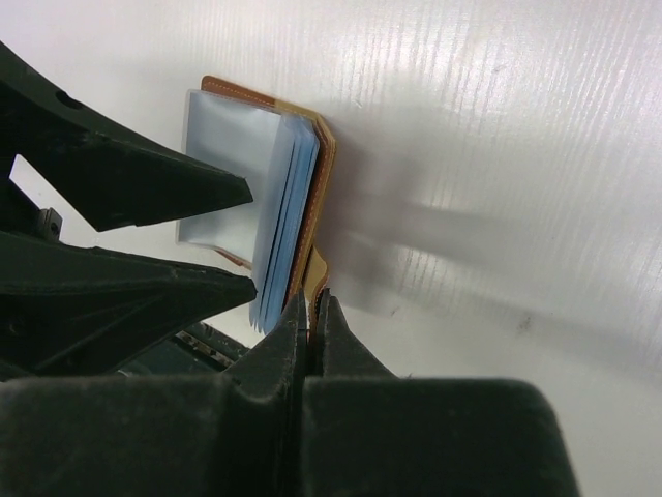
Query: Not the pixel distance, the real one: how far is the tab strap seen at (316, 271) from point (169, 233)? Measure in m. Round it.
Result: 0.19 metres
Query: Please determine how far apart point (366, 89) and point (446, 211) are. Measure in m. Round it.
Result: 0.07 metres
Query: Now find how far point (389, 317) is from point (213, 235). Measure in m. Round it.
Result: 0.11 metres
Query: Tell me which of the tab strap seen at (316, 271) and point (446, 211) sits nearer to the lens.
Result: the tab strap seen at (316, 271)
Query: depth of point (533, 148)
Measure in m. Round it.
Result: 0.16 metres
